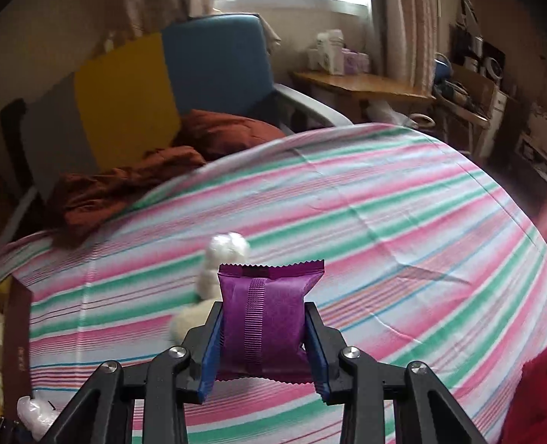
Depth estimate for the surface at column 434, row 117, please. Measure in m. 1.107 m, roughly.
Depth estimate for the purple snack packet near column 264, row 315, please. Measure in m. 0.100 m, roughly.
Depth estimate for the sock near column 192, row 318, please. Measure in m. 0.160 m, roughly.
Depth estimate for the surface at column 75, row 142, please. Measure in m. 0.636 m, roughly.
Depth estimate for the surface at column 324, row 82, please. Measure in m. 0.791 m, roughly.
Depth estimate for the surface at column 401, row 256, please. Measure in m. 0.234 m, roughly.
